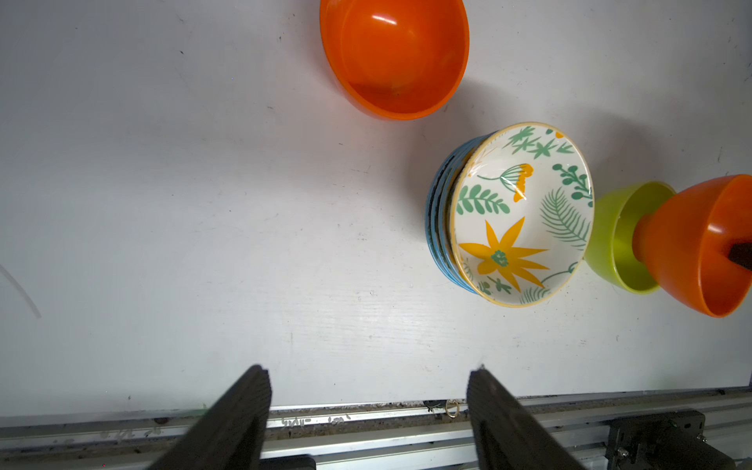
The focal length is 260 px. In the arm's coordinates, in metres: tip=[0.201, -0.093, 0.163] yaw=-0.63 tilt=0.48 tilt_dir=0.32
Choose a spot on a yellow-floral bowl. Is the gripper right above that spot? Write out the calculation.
Yellow-floral bowl: at (521, 219)
Where the gripper would land: (322, 274)
Offset right in the picture ≈ 0.166 m
Offset up in the picture ≈ 0.047 m
Picture right, in the arm's axes = (cos(yaw), sin(yaw)) = (cos(-0.63), sin(-0.63)) = (0.808, -0.589)
Picture up, in the arm's axes = (-sin(yaw), cos(yaw)) = (0.589, 0.808)
Move = offset right × picture right + offset up × picture up = 0.166 × (0.808, -0.589) + 0.047 × (0.589, 0.808) = (0.162, -0.060) m
Target = tip + move = (0.201, -0.093) + (0.162, -0.060) = (0.363, -0.153) m
Distance to move = √(0.162² + (-0.060)²) = 0.173 m
Lined up (within 0.02 m)? 0.173 ≥ 0.02, so no
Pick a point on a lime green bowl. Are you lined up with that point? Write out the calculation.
Lime green bowl: at (617, 216)
Where the gripper would land: (322, 274)
Offset right in the picture ≈ 0.277 m
Offset up in the picture ≈ 0.048 m
Picture right, in the arm's axes = (cos(yaw), sin(yaw)) = (cos(-0.63), sin(-0.63)) = (0.808, -0.589)
Picture up, in the arm's axes = (-sin(yaw), cos(yaw)) = (0.589, 0.808)
Move = offset right × picture right + offset up × picture up = 0.277 × (0.808, -0.589) + 0.048 × (0.589, 0.808) = (0.252, -0.124) m
Target = tip + move = (0.201, -0.093) + (0.252, -0.124) = (0.453, -0.217) m
Distance to move = √(0.252² + (-0.124)²) = 0.281 m
Lined up (within 0.02 m)? 0.281 ≥ 0.02, so no
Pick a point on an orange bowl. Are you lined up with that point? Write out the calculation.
Orange bowl: at (395, 44)
Where the gripper would land: (322, 274)
Offset right in the picture ≈ 0.063 m
Offset up in the picture ≈ 0.187 m
Picture right, in the arm's axes = (cos(yaw), sin(yaw)) = (cos(-0.63), sin(-0.63)) = (0.808, -0.589)
Picture up, in the arm's axes = (-sin(yaw), cos(yaw)) = (0.589, 0.808)
Move = offset right × picture right + offset up × picture up = 0.063 × (0.808, -0.589) + 0.187 × (0.589, 0.808) = (0.161, 0.114) m
Target = tip + move = (0.201, -0.093) + (0.161, 0.114) = (0.362, 0.021) m
Distance to move = √(0.161² + 0.114²) = 0.197 m
Lined up (within 0.02 m)? 0.197 ≥ 0.02, so no
